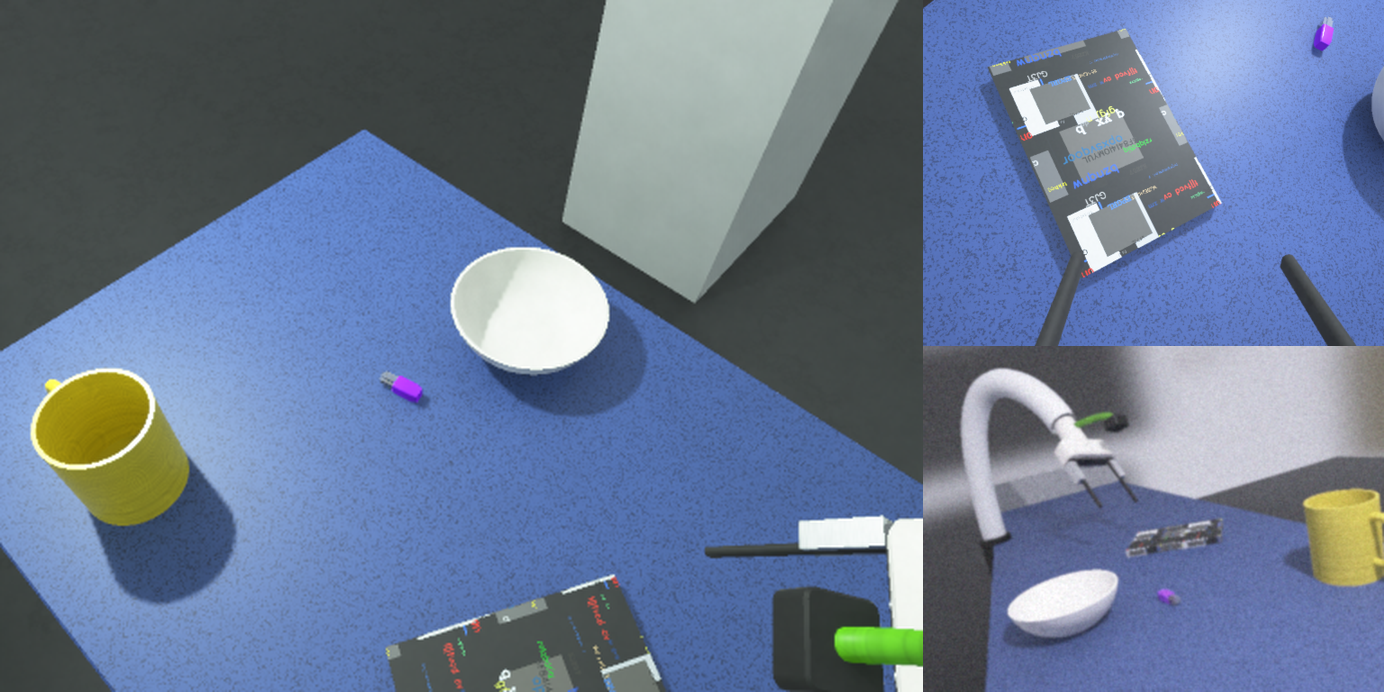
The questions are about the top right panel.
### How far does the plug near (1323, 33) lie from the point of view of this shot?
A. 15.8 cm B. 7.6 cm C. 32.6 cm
C

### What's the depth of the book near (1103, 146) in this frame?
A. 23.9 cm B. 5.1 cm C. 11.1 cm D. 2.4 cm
A

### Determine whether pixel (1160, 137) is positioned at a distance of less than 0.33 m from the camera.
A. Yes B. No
A

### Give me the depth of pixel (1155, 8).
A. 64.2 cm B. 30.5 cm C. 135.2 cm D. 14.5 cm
B

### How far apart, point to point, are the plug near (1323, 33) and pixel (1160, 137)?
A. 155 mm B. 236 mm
B

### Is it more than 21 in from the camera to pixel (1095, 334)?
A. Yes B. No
B

